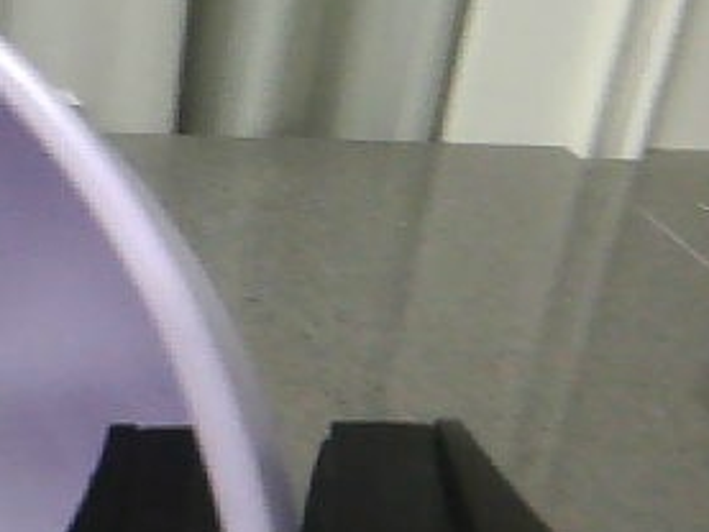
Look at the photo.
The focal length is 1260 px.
far object the surface at 275,239 vs the surface at 574,456 ... the surface at 275,239
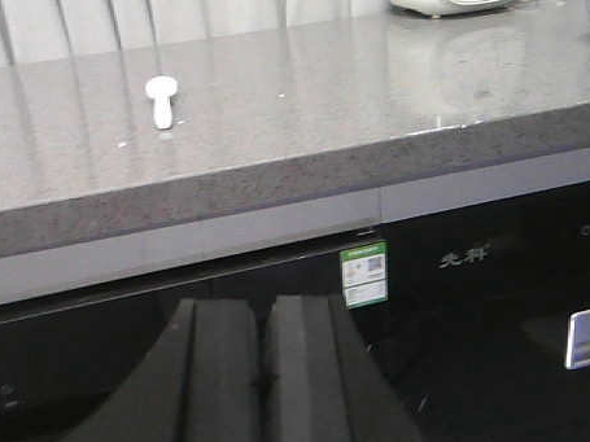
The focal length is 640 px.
far object the surface at 357,165 vs the surface at 588,62 ... the surface at 588,62
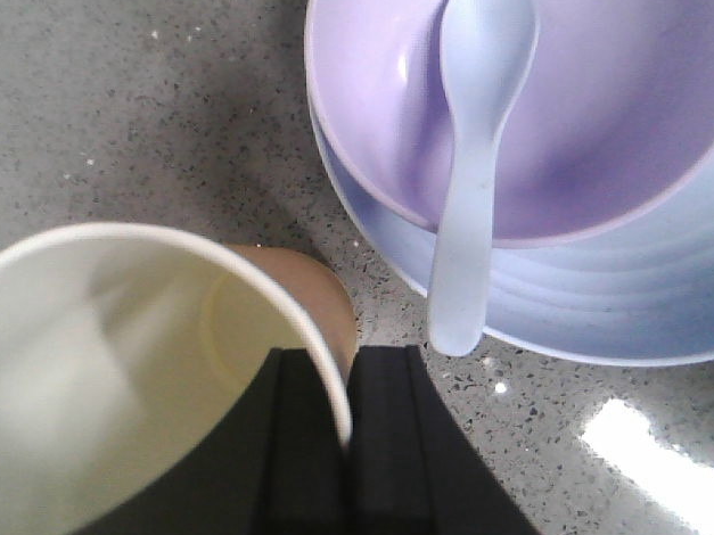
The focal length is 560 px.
far object the surface at 271,392 vs the surface at 579,454 ... the surface at 579,454
